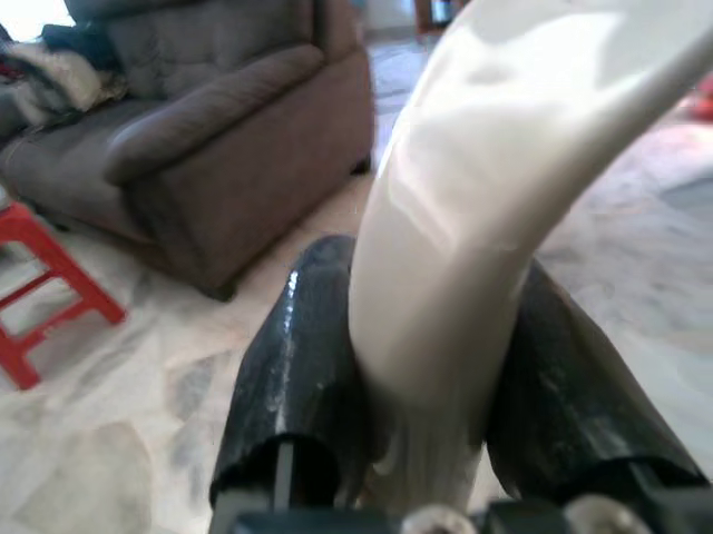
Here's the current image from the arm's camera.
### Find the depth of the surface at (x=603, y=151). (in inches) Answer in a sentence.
The depth is 2.8 in.

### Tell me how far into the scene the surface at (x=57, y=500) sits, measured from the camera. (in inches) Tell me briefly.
37.0 in or so.

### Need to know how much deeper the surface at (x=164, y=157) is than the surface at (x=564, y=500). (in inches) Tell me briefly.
34.8 in more distance.

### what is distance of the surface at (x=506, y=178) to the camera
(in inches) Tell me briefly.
Maybe 3.0 in.

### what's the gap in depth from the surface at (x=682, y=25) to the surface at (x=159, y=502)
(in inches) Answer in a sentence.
Depth difference is 32.4 in.

